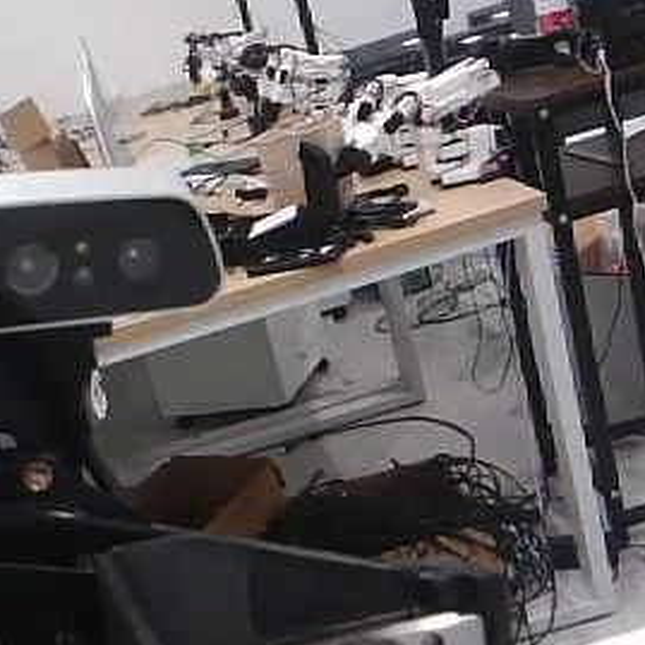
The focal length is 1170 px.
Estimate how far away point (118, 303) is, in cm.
21.2
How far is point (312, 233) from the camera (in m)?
1.84
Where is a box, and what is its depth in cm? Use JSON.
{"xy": [216, 495], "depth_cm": 233.2}
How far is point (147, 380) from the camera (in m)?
3.79
